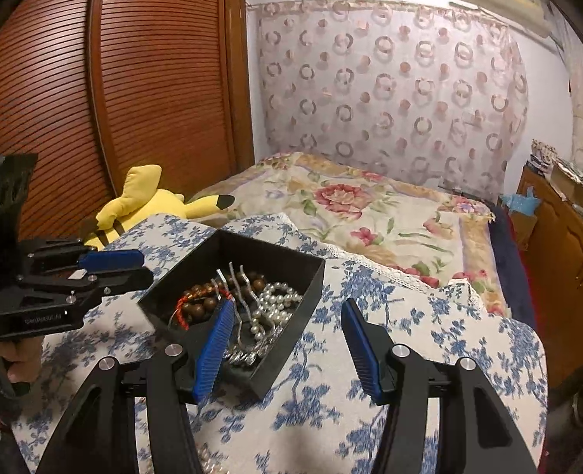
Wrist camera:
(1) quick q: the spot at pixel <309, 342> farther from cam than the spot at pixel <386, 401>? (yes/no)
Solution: yes
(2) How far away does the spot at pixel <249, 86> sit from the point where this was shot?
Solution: Around 184.8 cm.
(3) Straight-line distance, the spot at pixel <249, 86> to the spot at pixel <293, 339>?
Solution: ~224.1 cm
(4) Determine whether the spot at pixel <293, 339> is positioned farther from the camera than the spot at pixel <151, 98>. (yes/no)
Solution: no
